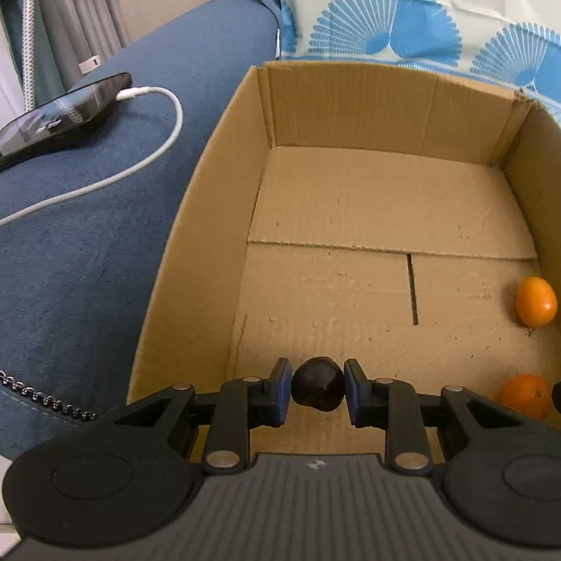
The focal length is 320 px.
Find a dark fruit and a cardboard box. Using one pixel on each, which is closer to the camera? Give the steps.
Dark fruit: pixel (317, 383), depth ≈ 13.2 cm
Cardboard box: pixel (190, 241), depth ≈ 16.0 cm
Depths: 13.2 < 16.0
Answer: dark fruit
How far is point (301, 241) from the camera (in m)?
0.263
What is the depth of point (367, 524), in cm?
4.3
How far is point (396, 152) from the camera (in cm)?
31.9
